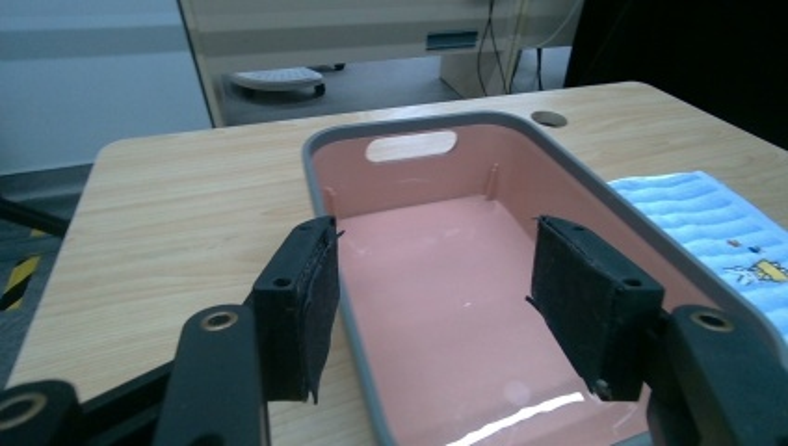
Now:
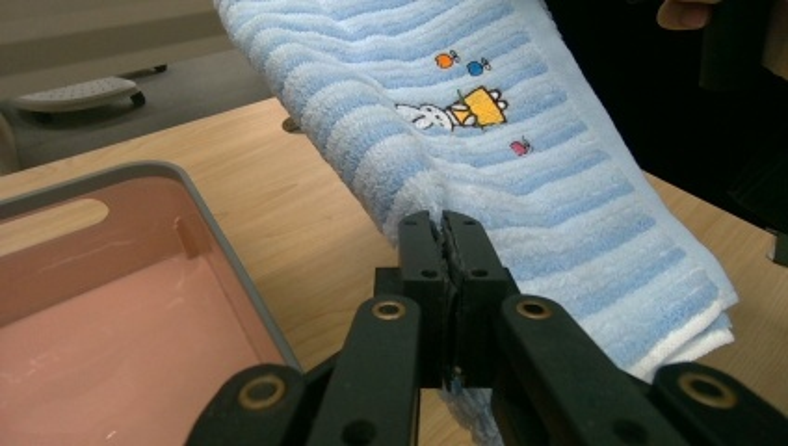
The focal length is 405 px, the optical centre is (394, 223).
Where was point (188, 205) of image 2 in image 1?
[518, 152]
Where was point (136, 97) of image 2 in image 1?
[319, 87]
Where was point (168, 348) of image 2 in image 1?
[487, 259]
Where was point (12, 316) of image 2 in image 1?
[368, 209]
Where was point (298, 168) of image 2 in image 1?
hidden
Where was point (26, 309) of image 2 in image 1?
[377, 207]
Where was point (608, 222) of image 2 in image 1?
out of view
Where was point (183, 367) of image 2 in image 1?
[503, 275]
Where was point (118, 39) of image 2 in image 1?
[333, 36]
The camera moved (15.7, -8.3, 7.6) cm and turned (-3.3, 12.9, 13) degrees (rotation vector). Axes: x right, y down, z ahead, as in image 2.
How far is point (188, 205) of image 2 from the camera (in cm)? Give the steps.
Match in image 1: (518, 152)
Lens distortion: small
With the camera's turn undone = (518, 152) rotated by (3.3, -12.9, -13) degrees = (404, 115)
Disparity in x = 404 − 188 = 216 px
Pixels from centre = 404 − 394 = 10 px
Depth = (focal length × move right − pixels from centre × move ahead) ÷ disparity = (405 × 15.7 − 10 × 7.6) ÷ 216 = (6358.5 − 76) ÷ 216 = 6282.5 ÷ 216 = 29.1 cm
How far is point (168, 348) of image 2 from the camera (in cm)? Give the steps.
Match in image 1: (487, 259)
Lens distortion: small
With the camera's turn undone = (487, 259) rotated by (3.3, -12.9, -13) degrees = (398, 224)
Disparity in x = 398 − 168 = 230 px
Pixels from centre = 398 − 394 = 4 px
Depth = (focal length × move right − pixels from centre × move ahead) ÷ disparity = (405 × 15.7 − 4 × 7.6) ÷ 230 = (6358.5 − 30.4) ÷ 230 = 6328.1 ÷ 230 = 27.5 cm
